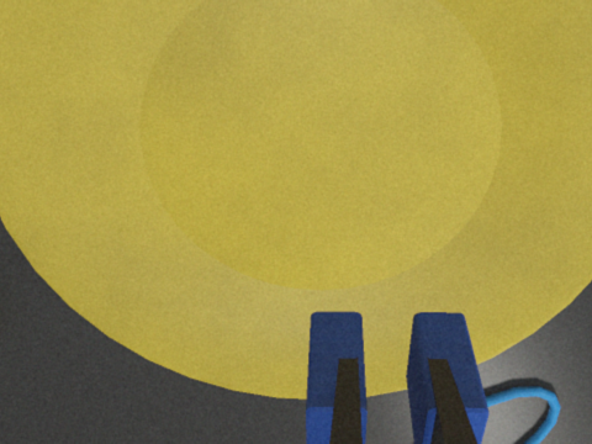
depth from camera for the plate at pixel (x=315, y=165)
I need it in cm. 21.8 centimetres
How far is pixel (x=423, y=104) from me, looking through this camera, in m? 0.203 metres
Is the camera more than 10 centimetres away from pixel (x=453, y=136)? yes
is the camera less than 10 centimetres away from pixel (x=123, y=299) no
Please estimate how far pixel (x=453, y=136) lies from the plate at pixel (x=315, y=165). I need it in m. 0.052 metres
